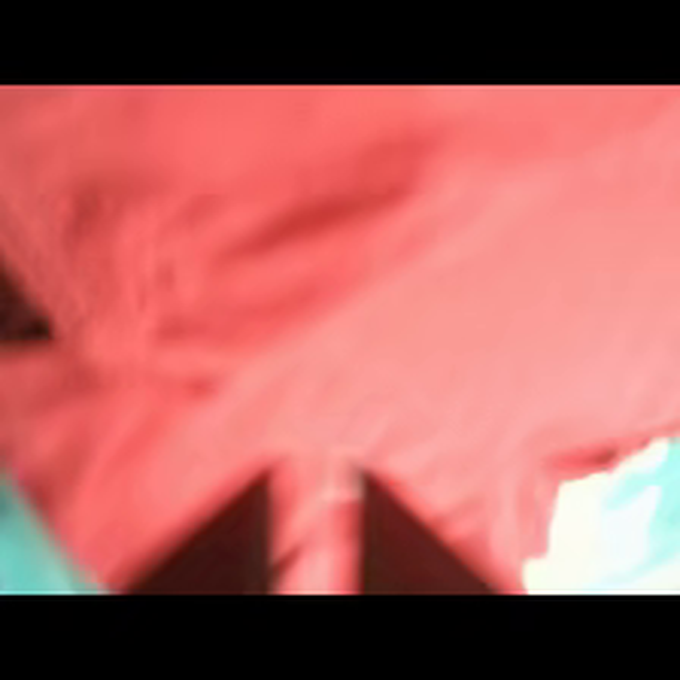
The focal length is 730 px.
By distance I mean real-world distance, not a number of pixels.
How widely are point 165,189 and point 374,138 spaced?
56 millimetres

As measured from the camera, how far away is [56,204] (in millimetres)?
164

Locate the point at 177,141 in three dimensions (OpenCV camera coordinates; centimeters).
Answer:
(-3.2, -4.8, 16.7)

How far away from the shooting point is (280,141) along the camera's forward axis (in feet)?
0.583

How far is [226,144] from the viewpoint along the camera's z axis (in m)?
0.172

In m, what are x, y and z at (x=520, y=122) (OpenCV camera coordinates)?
(0.058, -0.065, 0.207)

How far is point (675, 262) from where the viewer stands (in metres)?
0.277

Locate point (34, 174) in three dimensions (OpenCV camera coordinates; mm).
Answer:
(-61, -38, 158)

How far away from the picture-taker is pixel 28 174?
15.7 centimetres

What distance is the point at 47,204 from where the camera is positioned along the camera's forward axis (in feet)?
0.533

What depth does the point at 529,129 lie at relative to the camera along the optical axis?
210mm

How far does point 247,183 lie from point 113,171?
3.3 centimetres

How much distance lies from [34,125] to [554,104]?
141 millimetres

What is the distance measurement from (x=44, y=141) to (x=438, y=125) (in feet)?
0.329

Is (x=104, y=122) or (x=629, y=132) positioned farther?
(x=629, y=132)

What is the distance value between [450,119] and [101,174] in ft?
0.305

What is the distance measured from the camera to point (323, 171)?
188 mm

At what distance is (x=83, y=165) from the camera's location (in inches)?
6.34

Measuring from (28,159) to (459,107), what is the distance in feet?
0.360
